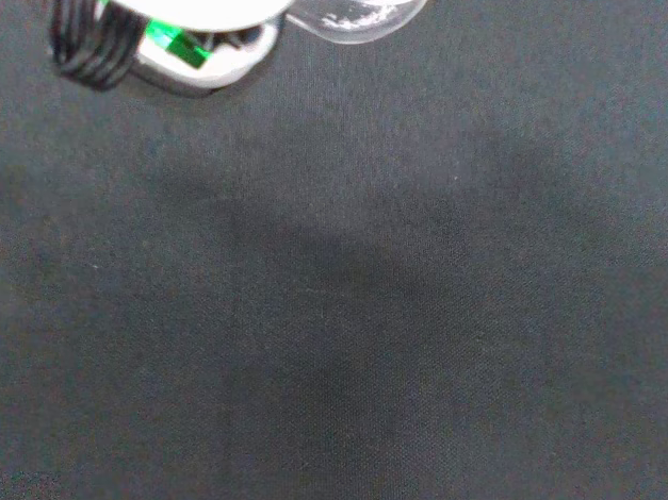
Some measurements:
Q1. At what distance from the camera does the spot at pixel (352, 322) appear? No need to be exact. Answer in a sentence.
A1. The distance between the lens and the spot at pixel (352, 322) is 18 cm.

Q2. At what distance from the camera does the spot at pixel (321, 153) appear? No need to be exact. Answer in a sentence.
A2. The distance between the lens and the spot at pixel (321, 153) is 20 cm.

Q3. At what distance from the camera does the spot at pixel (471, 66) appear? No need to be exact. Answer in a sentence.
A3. The distance between the lens and the spot at pixel (471, 66) is 23 cm.

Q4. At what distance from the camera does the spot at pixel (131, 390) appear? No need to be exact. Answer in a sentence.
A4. The distance between the lens and the spot at pixel (131, 390) is 16 cm.

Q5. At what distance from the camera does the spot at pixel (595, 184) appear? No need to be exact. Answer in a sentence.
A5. The distance between the lens and the spot at pixel (595, 184) is 22 cm.

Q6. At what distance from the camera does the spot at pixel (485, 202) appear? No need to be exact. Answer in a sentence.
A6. The distance between the lens and the spot at pixel (485, 202) is 20 cm.

